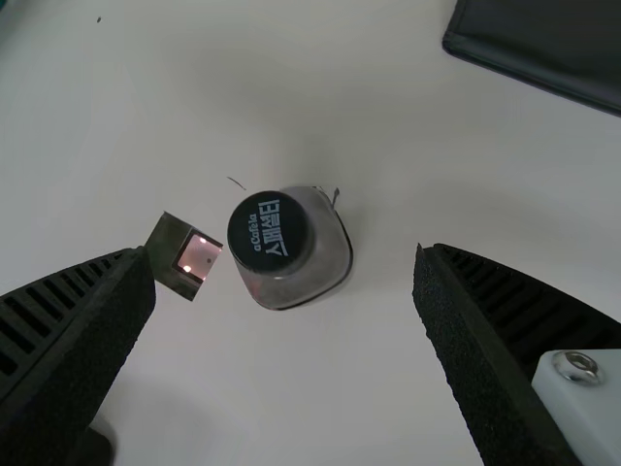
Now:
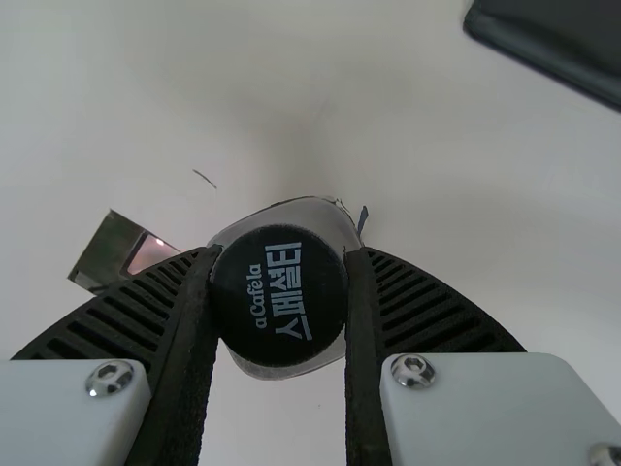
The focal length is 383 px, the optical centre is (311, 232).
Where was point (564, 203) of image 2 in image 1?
[541, 186]
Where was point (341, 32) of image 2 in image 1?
[341, 60]
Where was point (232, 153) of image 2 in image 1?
[257, 163]
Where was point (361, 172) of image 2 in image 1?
[362, 171]
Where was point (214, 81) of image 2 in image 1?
[242, 107]
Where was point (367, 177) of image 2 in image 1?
[367, 174]
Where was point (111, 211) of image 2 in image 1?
[164, 212]
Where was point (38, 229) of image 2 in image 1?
[110, 231]
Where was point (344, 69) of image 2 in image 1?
[345, 89]
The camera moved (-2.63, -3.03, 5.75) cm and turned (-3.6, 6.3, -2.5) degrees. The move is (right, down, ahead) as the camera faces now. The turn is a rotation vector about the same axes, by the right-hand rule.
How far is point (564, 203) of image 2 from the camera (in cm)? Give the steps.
Match in image 1: (541, 186)
Lens distortion: small
With the camera's turn undone = (541, 186) rotated by (3.6, -6.3, 2.5) degrees = (491, 173)
Disparity in x = 491 - 564 = -73 px
Pixels from centre = 491 - 311 = 180 px
Depth = (focal length * move right - pixels from centre * move ahead) / disparity = (383 * (-2.63) - 180 * 5.75) / (-73) = (-1007.29 - 1035) / (-73) = -2042.29 / (-73) = 28.0 cm
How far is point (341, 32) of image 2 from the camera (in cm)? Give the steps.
Match in image 1: (341, 60)
Lens distortion: small
With the camera's turn undone = (341, 60) rotated by (3.6, -6.3, 2.5) degrees = (307, 32)
Disparity in x = 307 - 341 = -34 px
Pixels from centre = 307 - 311 = -4 px
Depth = (focal length * move right - pixels from centre * move ahead) / disparity = (383 * (-2.63) - (-4) * 5.75) / (-34) = (-1007.29 - (-23)) / (-34) = -984.29 / (-34) = 28.9 cm
